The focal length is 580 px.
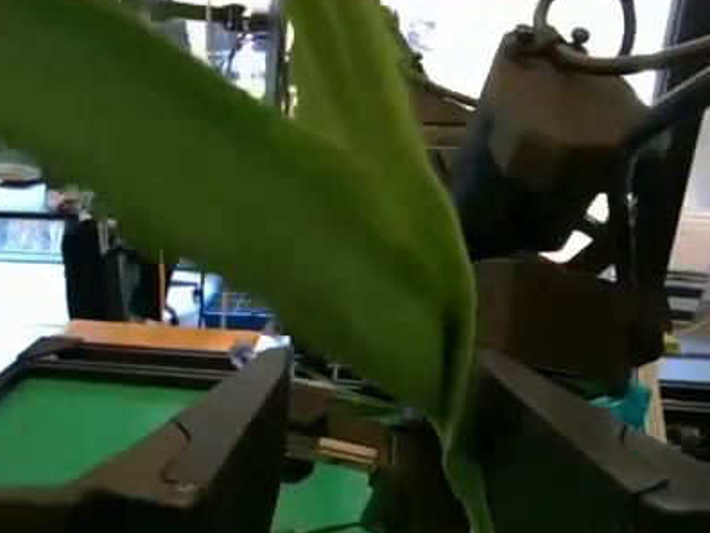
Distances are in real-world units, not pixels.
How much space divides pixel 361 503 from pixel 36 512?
54.7cm

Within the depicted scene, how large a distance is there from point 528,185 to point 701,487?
6.14 inches

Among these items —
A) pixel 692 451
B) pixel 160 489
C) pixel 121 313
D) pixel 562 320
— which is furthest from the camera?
pixel 121 313

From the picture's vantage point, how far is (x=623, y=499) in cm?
6.1

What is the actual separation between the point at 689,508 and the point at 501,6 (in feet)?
11.746

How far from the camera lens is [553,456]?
7.4 centimetres

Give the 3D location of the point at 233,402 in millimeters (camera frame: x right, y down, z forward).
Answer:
(-17, 19, 80)

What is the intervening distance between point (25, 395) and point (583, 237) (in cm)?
67.2

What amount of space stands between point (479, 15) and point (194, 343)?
9.856 feet

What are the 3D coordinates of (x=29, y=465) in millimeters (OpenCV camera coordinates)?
(-323, 197, 553)

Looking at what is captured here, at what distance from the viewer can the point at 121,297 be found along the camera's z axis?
2.346 metres

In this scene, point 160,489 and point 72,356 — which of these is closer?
point 160,489

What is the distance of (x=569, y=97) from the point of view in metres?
0.211

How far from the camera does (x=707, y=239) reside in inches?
119.20

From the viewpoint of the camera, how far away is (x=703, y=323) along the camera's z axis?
10.019 feet

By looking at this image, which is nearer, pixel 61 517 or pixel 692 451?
pixel 61 517

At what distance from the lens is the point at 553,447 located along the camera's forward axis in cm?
7.4

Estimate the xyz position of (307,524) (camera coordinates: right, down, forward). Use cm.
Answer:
(-4.3, 22.9, 50.8)

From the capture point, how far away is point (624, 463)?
0.218ft

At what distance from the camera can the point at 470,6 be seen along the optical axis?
10.630ft

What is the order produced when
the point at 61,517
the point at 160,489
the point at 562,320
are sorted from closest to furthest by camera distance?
the point at 61,517 → the point at 160,489 → the point at 562,320

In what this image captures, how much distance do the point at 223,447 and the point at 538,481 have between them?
42mm

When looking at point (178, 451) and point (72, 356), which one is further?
point (72, 356)
